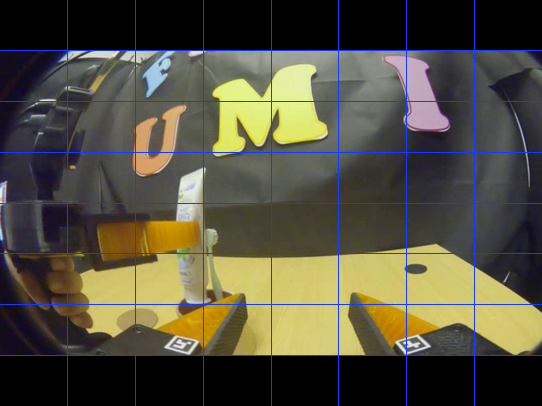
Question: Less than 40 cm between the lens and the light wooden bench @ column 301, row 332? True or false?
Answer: true

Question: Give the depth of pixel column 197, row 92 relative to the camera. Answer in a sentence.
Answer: From the viewpoint of this photo, pixel column 197, row 92 is 65.3 cm away.

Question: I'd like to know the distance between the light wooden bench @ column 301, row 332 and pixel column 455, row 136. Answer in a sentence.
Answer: The distance separating the light wooden bench @ column 301, row 332 and pixel column 455, row 136 is roughly 64.1 cm.

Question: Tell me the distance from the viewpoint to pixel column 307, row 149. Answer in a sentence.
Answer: Measured from the camera, pixel column 307, row 149 is 51.8 cm away.

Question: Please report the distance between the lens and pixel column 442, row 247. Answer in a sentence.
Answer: From where the picture was taken, pixel column 442, row 247 is about 40.1 cm away.

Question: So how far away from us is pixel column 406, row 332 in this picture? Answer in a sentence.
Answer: From the lens, pixel column 406, row 332 is about 6.6 cm away.

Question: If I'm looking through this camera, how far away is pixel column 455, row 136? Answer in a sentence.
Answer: The distance from the camera to pixel column 455, row 136 is 34.7 cm.

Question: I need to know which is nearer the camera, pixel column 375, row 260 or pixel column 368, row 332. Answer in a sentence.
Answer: Comparing how far pixel column 375, row 260 and pixel column 368, row 332 are from the camera, the nearer is pixel column 368, row 332.

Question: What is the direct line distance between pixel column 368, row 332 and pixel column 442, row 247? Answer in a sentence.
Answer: The actual distance between pixel column 368, row 332 and pixel column 442, row 247 is close to 53.4 cm.

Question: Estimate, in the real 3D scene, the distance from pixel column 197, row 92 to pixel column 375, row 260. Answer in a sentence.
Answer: The real-world distance between pixel column 197, row 92 and pixel column 375, row 260 is approximately 89.7 cm.

